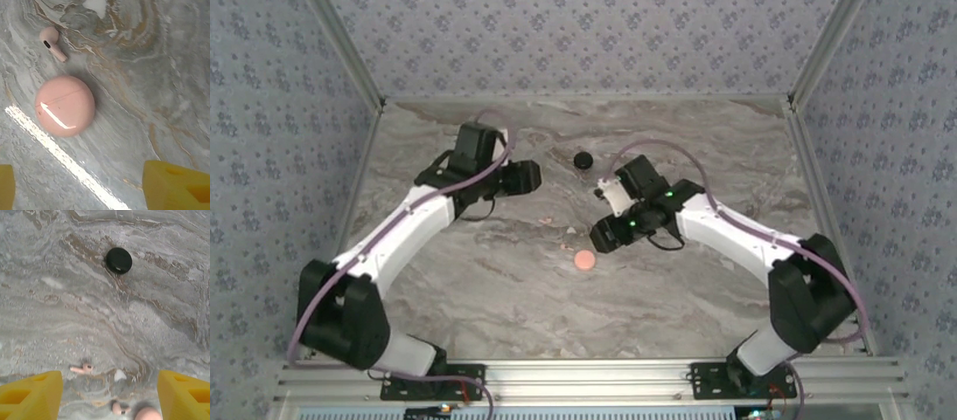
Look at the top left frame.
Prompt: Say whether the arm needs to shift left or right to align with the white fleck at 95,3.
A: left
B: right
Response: B

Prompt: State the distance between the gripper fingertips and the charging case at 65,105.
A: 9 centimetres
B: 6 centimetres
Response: A

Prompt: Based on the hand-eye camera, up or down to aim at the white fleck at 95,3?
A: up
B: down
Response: A

